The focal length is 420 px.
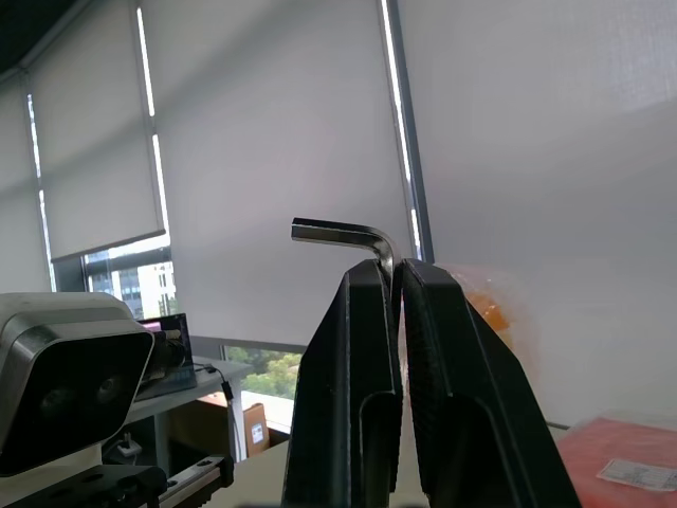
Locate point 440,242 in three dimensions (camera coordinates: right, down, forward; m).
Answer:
(0.219, -0.020, 0.847)

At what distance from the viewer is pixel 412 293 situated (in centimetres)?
8.3

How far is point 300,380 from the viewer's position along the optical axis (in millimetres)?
65

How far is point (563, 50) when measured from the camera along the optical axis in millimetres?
663

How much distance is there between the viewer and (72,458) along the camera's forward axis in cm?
14.4

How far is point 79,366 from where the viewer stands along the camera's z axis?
4.64 inches

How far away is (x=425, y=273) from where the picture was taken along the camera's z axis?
84mm

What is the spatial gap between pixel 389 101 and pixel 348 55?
0.161 meters

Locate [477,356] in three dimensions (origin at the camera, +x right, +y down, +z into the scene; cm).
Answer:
(2.3, 1.6, 6.5)

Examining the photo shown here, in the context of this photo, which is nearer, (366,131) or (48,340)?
(48,340)

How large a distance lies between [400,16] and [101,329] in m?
0.922

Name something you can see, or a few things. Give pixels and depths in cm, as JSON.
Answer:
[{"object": "loose hex key", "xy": [344, 232], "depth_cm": 10.2}]

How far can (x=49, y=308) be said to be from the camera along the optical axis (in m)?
0.118

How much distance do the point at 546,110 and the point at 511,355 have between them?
0.748m

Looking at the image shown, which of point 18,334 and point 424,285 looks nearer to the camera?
point 424,285

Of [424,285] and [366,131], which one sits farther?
[366,131]

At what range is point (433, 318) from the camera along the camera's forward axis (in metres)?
0.070
